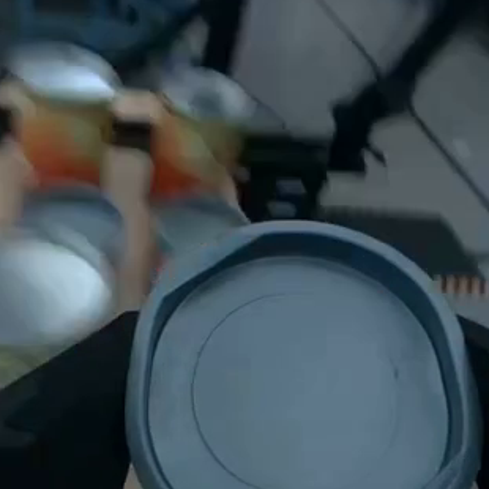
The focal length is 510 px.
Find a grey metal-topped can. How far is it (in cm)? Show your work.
Location: (63, 73)
Edges: (9, 66), (119, 78)
Size in pixels = √((119 - 9)² + (78 - 66)²) = 111 px
Actual size ≈ 7.4 cm
Depth = focal length · actual size / size in pixels = 510 · 7.4 / 111 = 34.0 cm
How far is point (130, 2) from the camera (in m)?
2.491
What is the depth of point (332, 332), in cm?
10.0
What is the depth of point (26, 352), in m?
0.201
